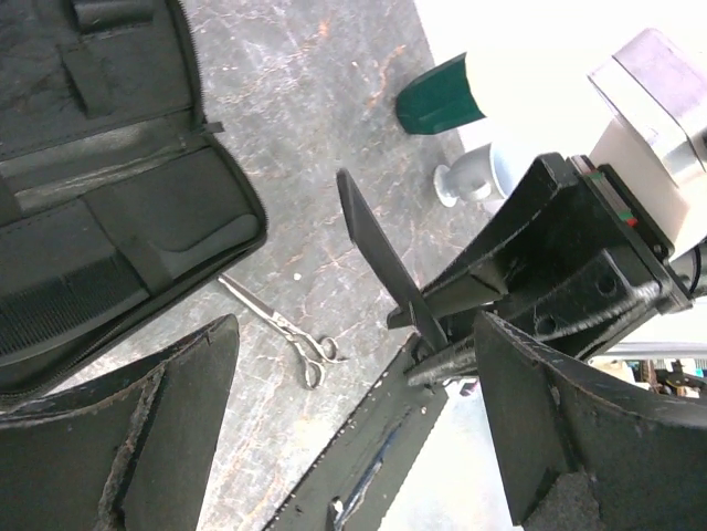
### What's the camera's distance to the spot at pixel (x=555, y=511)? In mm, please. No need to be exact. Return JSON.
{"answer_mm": 87}

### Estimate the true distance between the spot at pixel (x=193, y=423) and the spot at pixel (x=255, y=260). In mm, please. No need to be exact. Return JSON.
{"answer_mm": 272}

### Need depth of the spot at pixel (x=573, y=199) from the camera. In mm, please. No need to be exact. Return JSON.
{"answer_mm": 189}

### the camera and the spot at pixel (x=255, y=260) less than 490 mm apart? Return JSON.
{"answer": true}

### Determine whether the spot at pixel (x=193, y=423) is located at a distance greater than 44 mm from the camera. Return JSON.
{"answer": true}

